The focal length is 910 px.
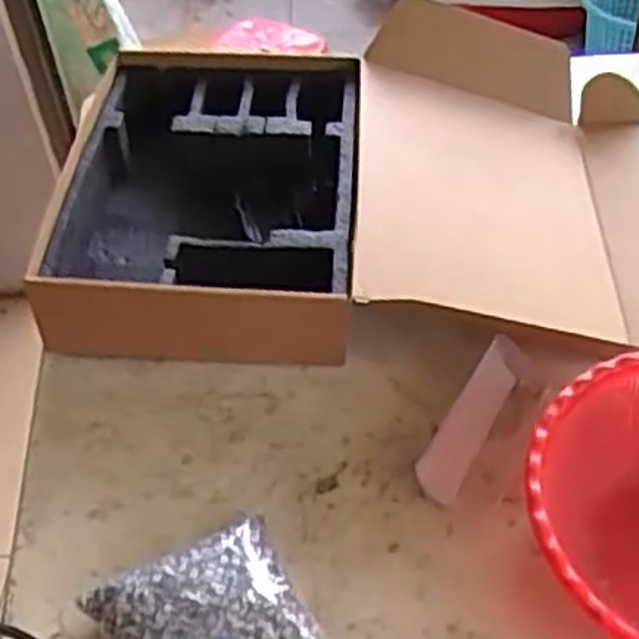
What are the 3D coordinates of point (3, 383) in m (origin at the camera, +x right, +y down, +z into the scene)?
(-0.576, 0.117, 1.722)

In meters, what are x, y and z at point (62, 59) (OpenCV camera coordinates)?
(-0.442, -0.450, 1.613)

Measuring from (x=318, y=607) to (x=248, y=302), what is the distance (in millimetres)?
237

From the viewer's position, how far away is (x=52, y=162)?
1.657 metres

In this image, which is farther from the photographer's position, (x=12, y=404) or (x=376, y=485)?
(x=12, y=404)

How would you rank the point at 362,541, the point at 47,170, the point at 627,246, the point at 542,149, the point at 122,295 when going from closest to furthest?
1. the point at 362,541
2. the point at 122,295
3. the point at 627,246
4. the point at 542,149
5. the point at 47,170

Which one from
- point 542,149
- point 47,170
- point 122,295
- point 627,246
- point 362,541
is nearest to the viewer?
point 362,541

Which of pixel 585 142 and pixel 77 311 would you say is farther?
pixel 585 142

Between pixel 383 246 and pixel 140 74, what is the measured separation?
1.180 feet

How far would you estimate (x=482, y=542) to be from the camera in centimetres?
66.0

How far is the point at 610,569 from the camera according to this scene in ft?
2.130

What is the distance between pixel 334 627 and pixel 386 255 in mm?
317

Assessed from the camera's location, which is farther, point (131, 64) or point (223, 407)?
point (131, 64)

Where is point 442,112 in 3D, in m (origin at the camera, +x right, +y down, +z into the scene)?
(0.126, -0.212, 0.925)

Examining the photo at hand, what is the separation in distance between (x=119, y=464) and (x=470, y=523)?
27.1cm

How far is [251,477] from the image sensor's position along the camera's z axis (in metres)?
0.709

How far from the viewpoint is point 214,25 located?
97.13 inches

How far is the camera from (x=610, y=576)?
2.126 feet

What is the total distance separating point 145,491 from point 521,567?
0.939 feet

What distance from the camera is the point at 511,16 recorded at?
2224 millimetres

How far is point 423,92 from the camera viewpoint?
3.103 feet

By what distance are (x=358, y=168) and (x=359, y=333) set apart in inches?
7.19

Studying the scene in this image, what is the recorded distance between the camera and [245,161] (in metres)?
0.897
